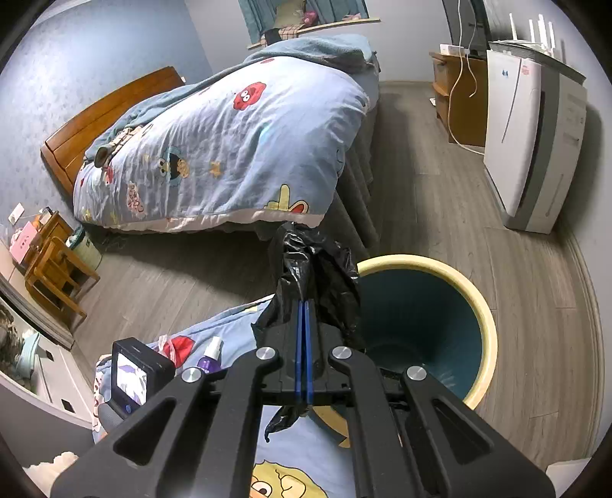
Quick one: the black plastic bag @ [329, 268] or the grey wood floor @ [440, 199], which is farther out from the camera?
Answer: the grey wood floor
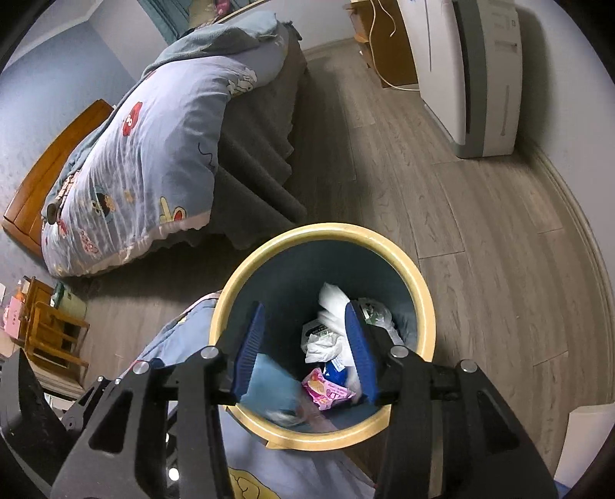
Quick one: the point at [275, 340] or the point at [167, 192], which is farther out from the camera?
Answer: the point at [275, 340]
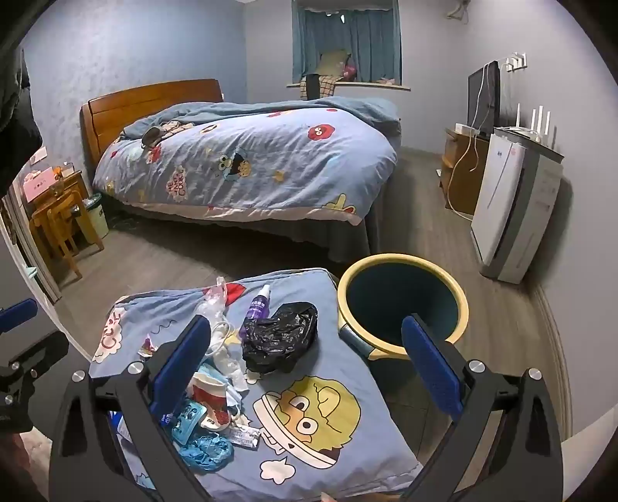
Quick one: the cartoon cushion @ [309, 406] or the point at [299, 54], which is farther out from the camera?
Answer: the point at [299, 54]
